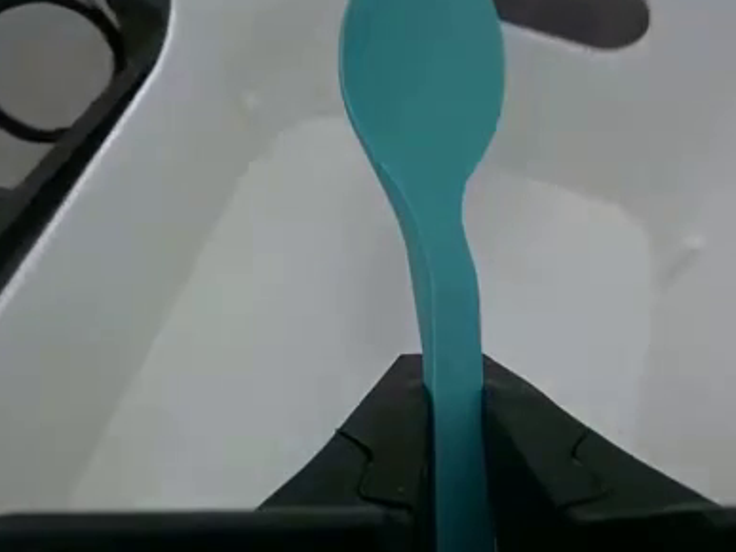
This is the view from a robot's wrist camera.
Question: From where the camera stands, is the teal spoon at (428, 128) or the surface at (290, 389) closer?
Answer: The teal spoon at (428, 128)

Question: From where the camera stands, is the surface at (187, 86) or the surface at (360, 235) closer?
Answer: The surface at (187, 86)

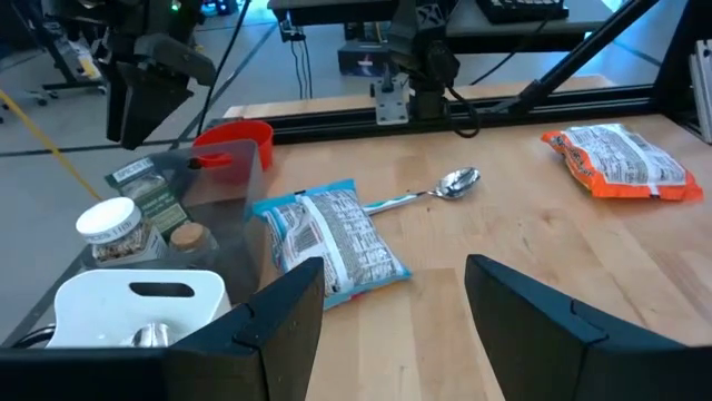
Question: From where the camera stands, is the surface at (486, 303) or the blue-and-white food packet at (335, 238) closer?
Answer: The surface at (486, 303)

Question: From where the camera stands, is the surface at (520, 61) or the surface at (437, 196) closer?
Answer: The surface at (437, 196)

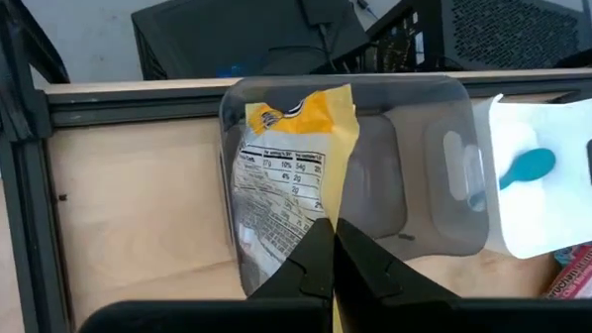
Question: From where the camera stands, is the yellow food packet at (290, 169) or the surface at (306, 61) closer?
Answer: The yellow food packet at (290, 169)

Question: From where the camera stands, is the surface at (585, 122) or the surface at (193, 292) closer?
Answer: The surface at (193, 292)

